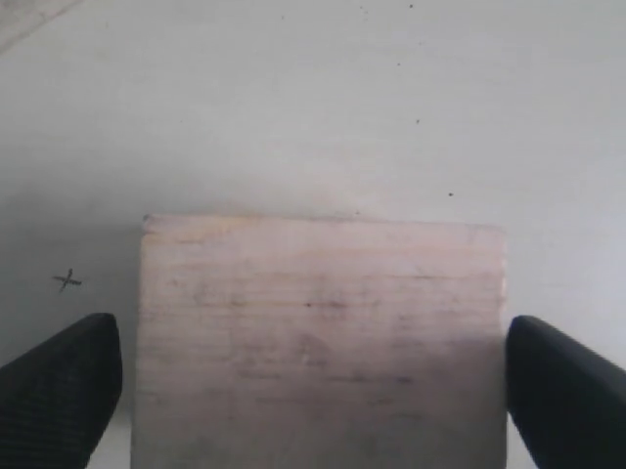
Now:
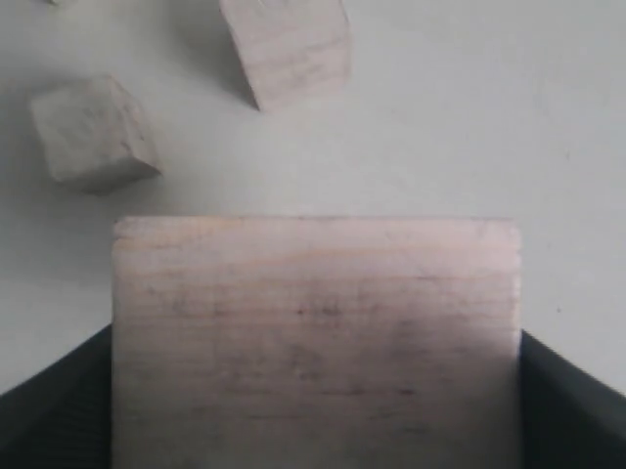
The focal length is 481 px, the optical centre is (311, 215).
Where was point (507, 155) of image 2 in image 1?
[339, 16]
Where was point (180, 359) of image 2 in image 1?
moved
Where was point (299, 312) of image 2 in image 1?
moved
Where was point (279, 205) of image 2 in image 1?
[51, 172]
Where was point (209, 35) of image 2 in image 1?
out of view
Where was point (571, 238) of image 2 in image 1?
[447, 101]
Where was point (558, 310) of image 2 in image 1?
[455, 194]
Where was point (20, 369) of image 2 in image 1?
out of view
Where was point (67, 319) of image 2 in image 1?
out of view
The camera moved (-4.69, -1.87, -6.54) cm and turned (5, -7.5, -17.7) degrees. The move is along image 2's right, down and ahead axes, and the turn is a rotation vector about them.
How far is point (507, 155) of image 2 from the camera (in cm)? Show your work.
Match in image 1: (339, 16)
Lens distortion: small
Corrected for the turn = (339, 16) rotated by (-5, 7.5, 17.7) degrees = (453, 86)
Parallax in y = 86 - 155 = -69 px
Pixels from centre = 86 - 215 = -129 px
Depth = (focal length × move down - pixels from centre × move ahead) / parallax = (481 × (-1.87) - (-129) × (-6.54)) / (-69) = (-899.47 - 843.66) / (-69) = -1743.13 / (-69) = 25.3 cm
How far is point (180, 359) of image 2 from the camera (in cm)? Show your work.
Match in image 1: it moved, so can't triangulate
Depth by eye ≈ 8.3 cm
